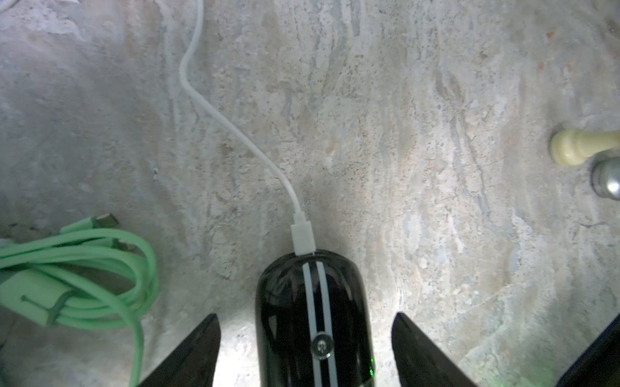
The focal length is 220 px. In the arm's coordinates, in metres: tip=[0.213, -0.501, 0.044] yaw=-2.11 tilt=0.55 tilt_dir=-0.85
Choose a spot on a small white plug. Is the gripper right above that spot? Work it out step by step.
Small white plug: pixel (304, 245)
Going straight down, the gripper lands at: (306, 320)
Offset right in the picture ≈ 0.003 m
Offset up in the picture ≈ 0.028 m
Picture right, in the arm's axes = (cos(yaw), sin(yaw)) = (cos(-2.11), sin(-2.11)) = (-0.513, -0.858)
Picture up, in the arm's axes = (-sin(yaw), cos(yaw)) = (0.858, -0.513)
Move = offset right × picture right + offset up × picture up = 0.003 × (-0.513, -0.858) + 0.028 × (0.858, -0.513) = (0.022, -0.017) m
Target = tip + move = (0.213, -0.501) + (0.022, -0.017) = (0.235, -0.518) m
Length of the move = √(0.022² + (-0.017)²) = 0.028 m
Lined up (within 0.02 m)? 0.028 ≥ 0.02, so no
